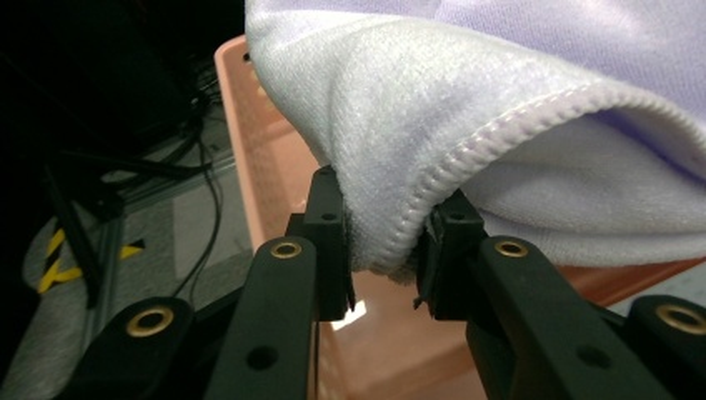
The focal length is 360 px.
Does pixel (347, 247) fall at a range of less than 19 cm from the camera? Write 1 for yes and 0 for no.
1
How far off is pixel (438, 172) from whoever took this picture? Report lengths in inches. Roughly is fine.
3 in
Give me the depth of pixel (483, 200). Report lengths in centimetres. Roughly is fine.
11 cm
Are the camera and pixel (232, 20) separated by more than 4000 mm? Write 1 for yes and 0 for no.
0
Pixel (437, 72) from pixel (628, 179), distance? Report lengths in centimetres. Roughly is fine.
6 cm
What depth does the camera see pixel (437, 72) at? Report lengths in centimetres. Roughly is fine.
8 cm
